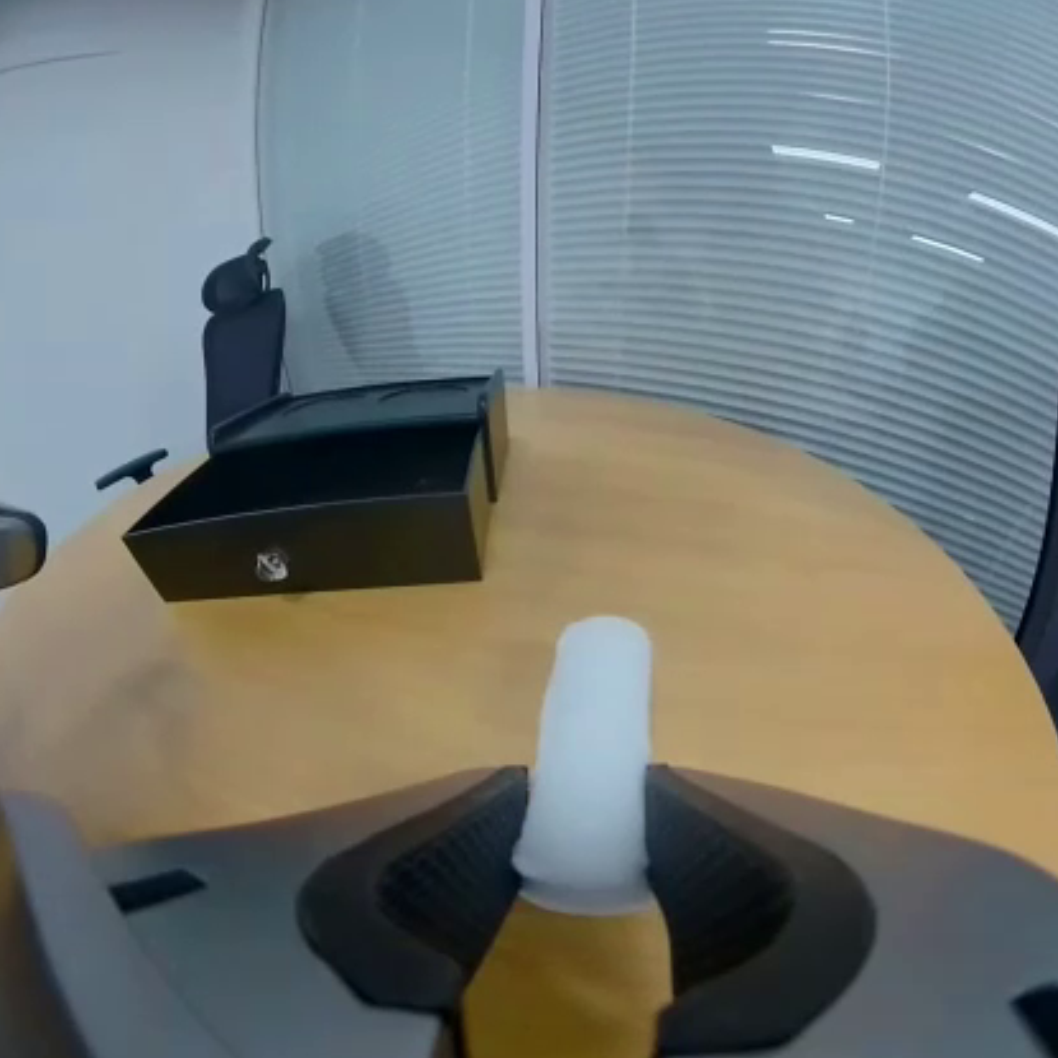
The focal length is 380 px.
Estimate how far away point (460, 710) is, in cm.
15.0
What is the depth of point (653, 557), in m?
0.246
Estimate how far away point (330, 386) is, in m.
1.024
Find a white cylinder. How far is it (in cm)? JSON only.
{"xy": [590, 753], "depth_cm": 10.0}
